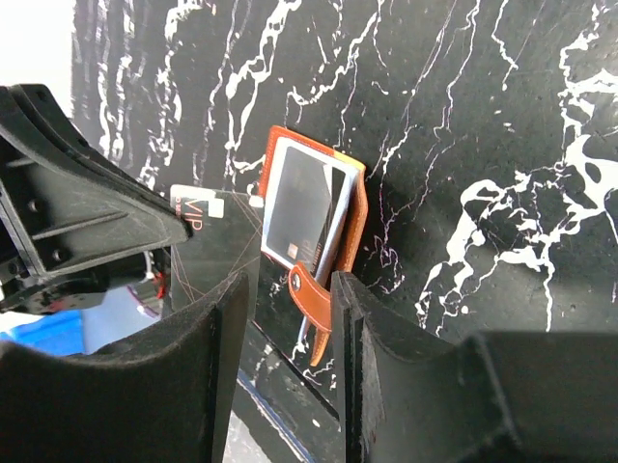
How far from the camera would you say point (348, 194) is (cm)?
24.6 centimetres
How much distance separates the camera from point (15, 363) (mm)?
35 millimetres
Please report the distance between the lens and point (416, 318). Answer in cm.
24.0 centimetres
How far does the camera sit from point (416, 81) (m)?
0.210 metres
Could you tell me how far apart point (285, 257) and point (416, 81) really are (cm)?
15.6 centimetres
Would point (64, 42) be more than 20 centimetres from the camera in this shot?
yes
